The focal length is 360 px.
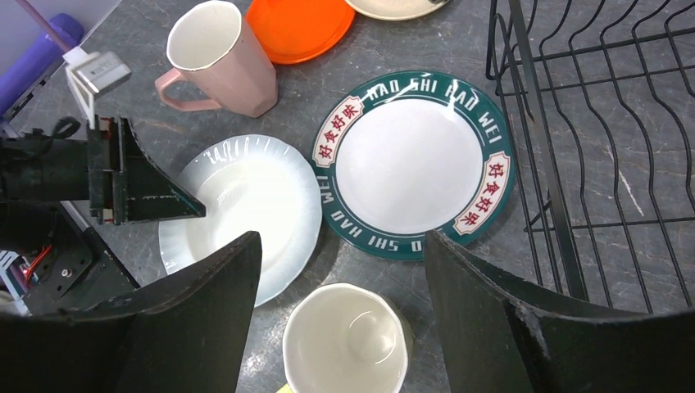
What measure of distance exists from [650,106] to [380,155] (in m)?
0.25

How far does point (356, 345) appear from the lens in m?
0.26

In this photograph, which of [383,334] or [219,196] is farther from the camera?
[219,196]

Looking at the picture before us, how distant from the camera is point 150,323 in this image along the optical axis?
2.54 inches

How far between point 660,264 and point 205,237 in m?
0.42

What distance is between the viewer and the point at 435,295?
0.13 m

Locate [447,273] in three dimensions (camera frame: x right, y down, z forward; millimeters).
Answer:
(33, 25, 114)

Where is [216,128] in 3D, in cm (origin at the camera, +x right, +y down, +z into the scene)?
(-16.3, -8.7, 44.6)

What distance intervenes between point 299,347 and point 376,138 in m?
0.23

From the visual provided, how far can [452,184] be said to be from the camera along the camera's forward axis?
1.128 feet

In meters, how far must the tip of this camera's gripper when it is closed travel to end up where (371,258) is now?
0.21

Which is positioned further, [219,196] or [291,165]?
[219,196]

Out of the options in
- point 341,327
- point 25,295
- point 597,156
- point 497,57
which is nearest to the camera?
point 341,327

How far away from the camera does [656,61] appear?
337 mm

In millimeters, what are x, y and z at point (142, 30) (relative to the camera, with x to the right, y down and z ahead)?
(-313, -257, 539)

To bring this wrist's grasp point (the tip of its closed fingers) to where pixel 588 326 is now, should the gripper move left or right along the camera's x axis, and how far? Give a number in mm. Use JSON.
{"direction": "right", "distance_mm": 35}

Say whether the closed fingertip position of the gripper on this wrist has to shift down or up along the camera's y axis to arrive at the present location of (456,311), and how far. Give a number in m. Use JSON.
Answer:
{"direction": "down", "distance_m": 0.017}

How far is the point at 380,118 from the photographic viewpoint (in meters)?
0.38

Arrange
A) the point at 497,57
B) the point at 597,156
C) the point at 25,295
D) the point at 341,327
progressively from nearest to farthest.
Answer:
the point at 341,327, the point at 597,156, the point at 497,57, the point at 25,295

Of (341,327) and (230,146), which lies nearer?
(341,327)

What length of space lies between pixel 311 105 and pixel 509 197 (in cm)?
24.0

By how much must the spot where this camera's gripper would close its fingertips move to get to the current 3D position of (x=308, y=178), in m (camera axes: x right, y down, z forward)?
(-0.035, -0.036, 0.197)

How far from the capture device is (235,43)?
1.073 ft

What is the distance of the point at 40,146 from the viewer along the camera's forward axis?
299 millimetres

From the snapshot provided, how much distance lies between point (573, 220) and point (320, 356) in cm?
24.9

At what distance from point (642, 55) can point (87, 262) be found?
0.64 meters

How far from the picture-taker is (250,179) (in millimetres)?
395
